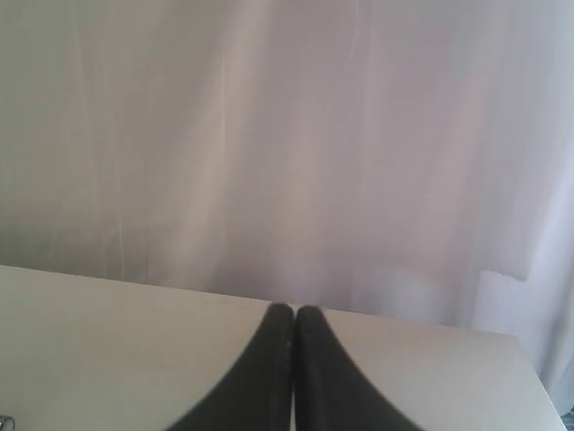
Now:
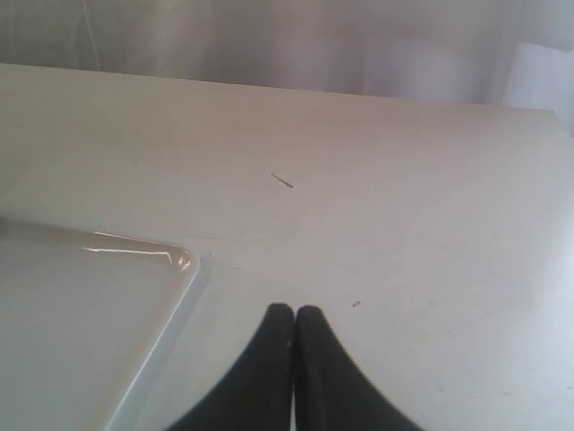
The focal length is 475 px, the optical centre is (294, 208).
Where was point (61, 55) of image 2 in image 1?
[92, 261]
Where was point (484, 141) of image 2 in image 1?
[454, 366]
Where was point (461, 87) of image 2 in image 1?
[435, 304]
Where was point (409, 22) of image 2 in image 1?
[387, 251]
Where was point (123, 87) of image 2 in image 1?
[143, 294]
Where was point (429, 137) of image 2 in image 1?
[407, 359]
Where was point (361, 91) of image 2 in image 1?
[349, 302]
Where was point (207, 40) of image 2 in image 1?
[219, 255]
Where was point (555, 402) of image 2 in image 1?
out of view
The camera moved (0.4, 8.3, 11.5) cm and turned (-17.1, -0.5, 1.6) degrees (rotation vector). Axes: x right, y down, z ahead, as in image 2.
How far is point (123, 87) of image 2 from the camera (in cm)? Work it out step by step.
Match in image 1: (143, 294)
Lens distortion: small
Corrected for the turn = (143, 294) rotated by (17.1, 0.5, -1.6) degrees = (150, 155)
Parallax in y = 155 − 87 = 68 px
Pixels from centre = 155 − 208 = -53 px
Depth = (focal length × move down − pixels from centre × move ahead) / parallax = (475 × 8.3 − (-53) × 11.5) / 68 = (3942.5 − (-609.5)) / 68 = 4552 / 68 = 66.9 cm
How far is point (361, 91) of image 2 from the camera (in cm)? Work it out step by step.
Match in image 1: (349, 302)
Lens distortion: small
Corrected for the turn = (349, 302) rotated by (17.1, 0.5, -1.6) degrees = (353, 157)
Parallax in y = 157 − 91 = 66 px
Pixels from centre = 157 − 208 = -51 px
Depth = (focal length × move down − pixels from centre × move ahead) / parallax = (475 × 8.3 − (-51) × 11.5) / 66 = (3942.5 − (-586.5)) / 66 = 4529 / 66 = 68.6 cm
